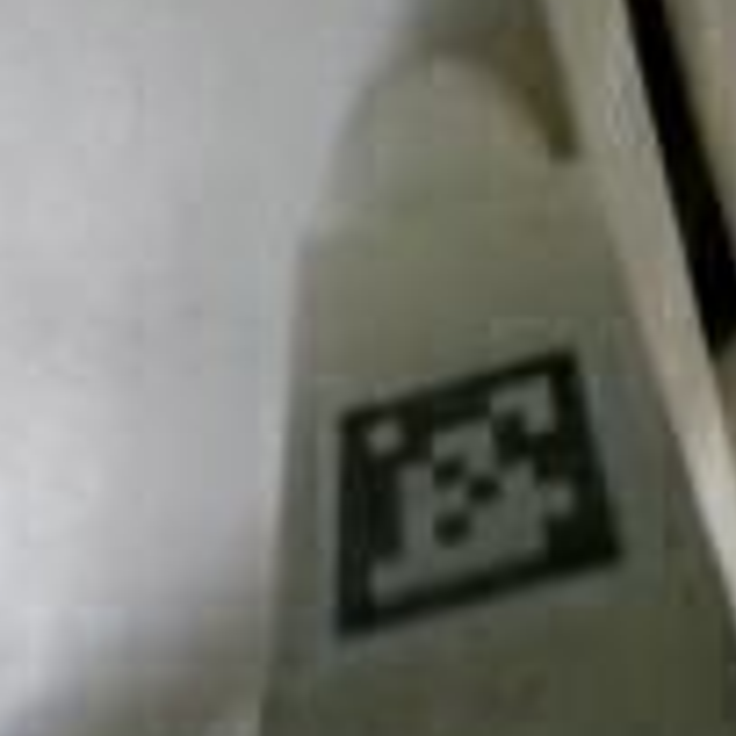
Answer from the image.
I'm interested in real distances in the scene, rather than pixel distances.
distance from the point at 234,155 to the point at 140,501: 3 centimetres.
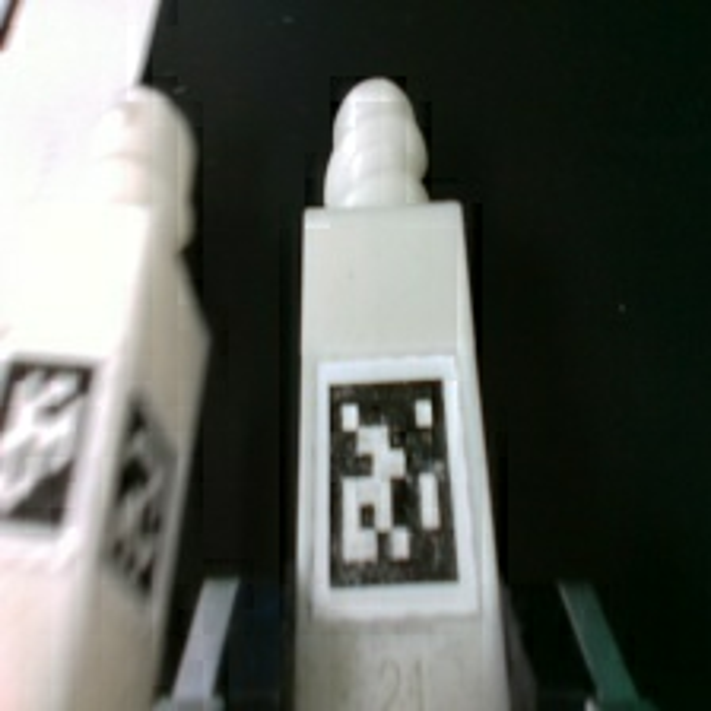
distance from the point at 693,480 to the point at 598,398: 2 centimetres.
